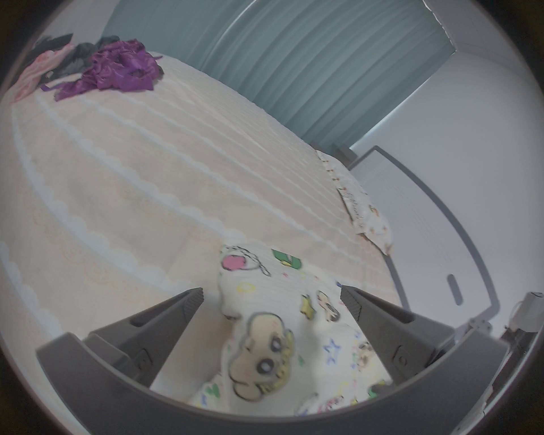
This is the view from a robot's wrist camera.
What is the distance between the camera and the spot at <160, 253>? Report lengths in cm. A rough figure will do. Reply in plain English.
That's 11 centimetres.
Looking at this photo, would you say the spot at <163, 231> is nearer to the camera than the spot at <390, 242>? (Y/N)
Y
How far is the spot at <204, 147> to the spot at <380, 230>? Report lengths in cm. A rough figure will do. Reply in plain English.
Somewhere around 74 centimetres.
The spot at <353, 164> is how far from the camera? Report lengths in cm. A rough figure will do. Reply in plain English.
Approximately 125 centimetres.
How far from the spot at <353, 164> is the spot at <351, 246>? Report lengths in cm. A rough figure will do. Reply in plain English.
I get 117 centimetres.
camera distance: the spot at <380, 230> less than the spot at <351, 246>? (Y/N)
N
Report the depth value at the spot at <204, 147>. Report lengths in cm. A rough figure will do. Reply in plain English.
23 centimetres from the camera.
